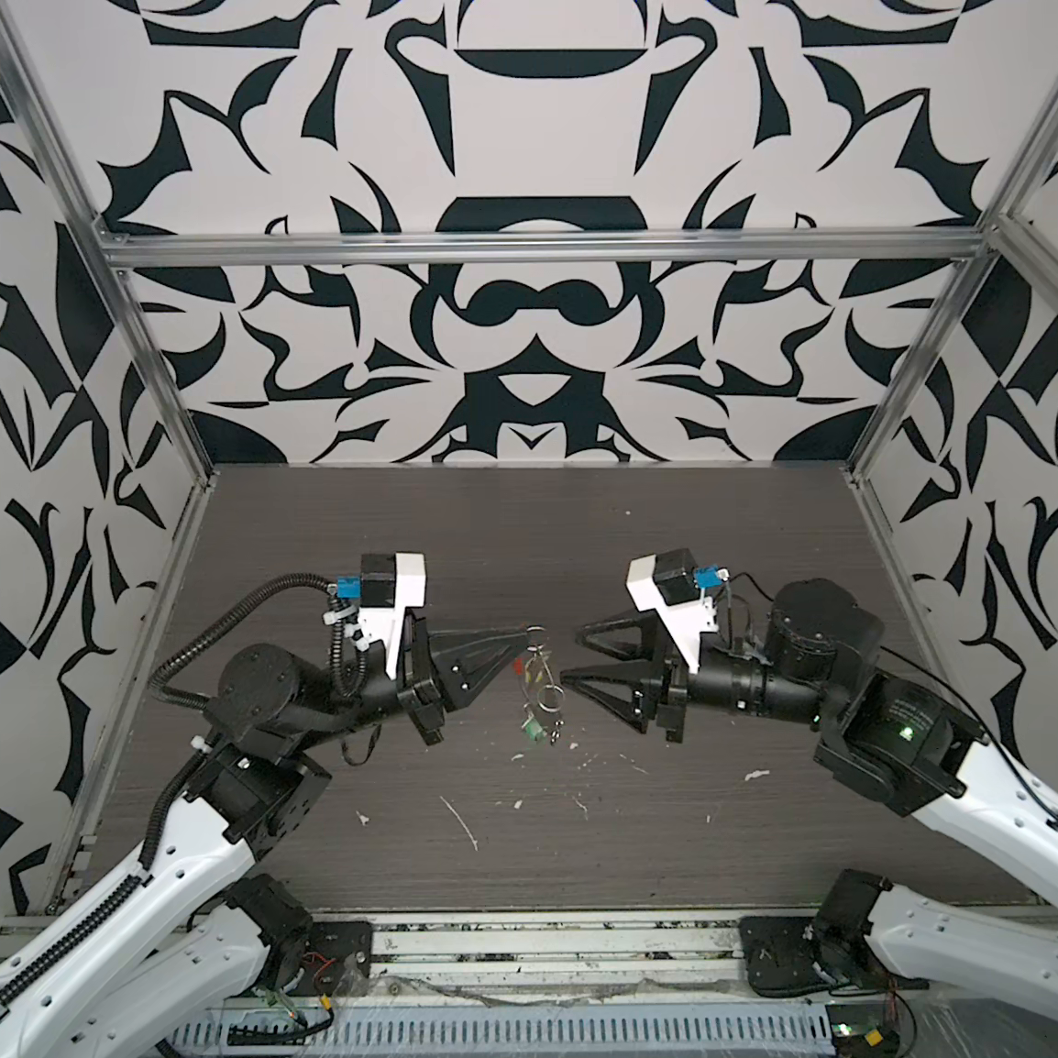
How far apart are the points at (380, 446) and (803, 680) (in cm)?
90.4
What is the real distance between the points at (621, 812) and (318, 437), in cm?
79.9
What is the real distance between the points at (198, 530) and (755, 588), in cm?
95.4
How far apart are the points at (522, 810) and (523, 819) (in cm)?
1.0
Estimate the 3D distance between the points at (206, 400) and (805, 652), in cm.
103.6
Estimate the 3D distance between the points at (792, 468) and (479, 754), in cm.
76.4
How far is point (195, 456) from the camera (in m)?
1.221
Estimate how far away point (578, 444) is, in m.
1.235
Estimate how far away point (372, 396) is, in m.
1.163
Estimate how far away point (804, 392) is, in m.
1.157
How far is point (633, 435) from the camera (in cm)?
123.5
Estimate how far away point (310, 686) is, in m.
0.491
